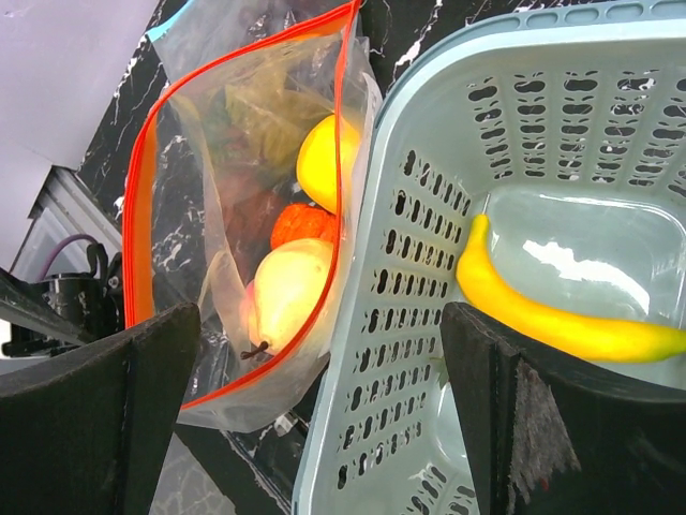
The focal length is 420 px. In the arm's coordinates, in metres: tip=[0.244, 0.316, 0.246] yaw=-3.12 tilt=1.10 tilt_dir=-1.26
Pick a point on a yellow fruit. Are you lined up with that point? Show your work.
Yellow fruit: at (594, 338)
Going straight down, the gripper lands at: (460, 316)
Error right in the image ≈ 0.093 m
Error up in the image ≈ -0.015 m
Image right, in the arm's axes = (cos(yaw), sin(yaw)) = (cos(-3.12), sin(-3.12)) = (-1.000, -0.022)
Image up, in the arm's axes = (-sin(yaw), cos(yaw)) = (0.022, -1.000)
Move = error right × image right + error up × image up = 0.093 × (-1.000, -0.022) + (-0.015) × (0.022, -1.000) = (-0.093, 0.013) m
Target = tip + move = (0.244, 0.316) + (-0.093, 0.013) = (0.151, 0.329) m
Length of the move = √((-0.093)² + 0.013²) = 0.094 m
Lined up (within 0.02 m)? 0.094 ≥ 0.02, so no
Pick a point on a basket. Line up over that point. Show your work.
Basket: at (549, 113)
Going straight down, the gripper lands at: (460, 316)
Error right in the image ≈ 0.077 m
Error up in the image ≈ 0.107 m
Image right, in the arm's axes = (cos(yaw), sin(yaw)) = (cos(-3.12), sin(-3.12)) = (-1.000, -0.022)
Image up, in the arm's axes = (-sin(yaw), cos(yaw)) = (0.022, -1.000)
Move = error right × image right + error up × image up = 0.077 × (-1.000, -0.022) + 0.107 × (0.022, -1.000) = (-0.075, -0.109) m
Target = tip + move = (0.244, 0.316) + (-0.075, -0.109) = (0.169, 0.207) m
Length of the move = √((-0.075)² + (-0.109)²) = 0.132 m
Lined up before the move (within 0.02 m)? 0.132 ≥ 0.02, so no
